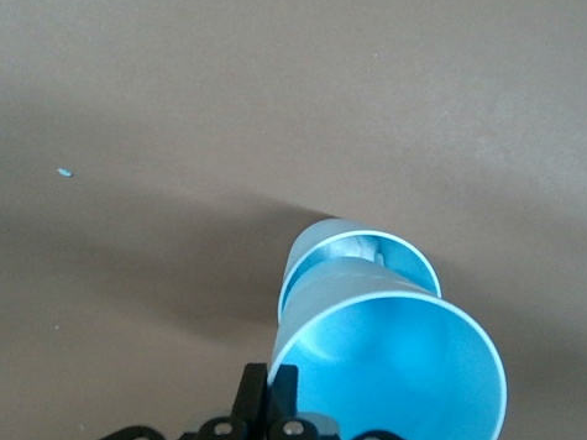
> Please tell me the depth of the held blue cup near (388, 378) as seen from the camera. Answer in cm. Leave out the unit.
20.9
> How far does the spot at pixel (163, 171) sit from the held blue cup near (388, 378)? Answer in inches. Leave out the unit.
6.6
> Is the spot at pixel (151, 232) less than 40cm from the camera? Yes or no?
Yes.
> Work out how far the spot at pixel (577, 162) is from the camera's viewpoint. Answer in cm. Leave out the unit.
29.8
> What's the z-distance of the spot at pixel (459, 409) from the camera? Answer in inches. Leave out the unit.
6.7
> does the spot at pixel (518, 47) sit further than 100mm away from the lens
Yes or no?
Yes.
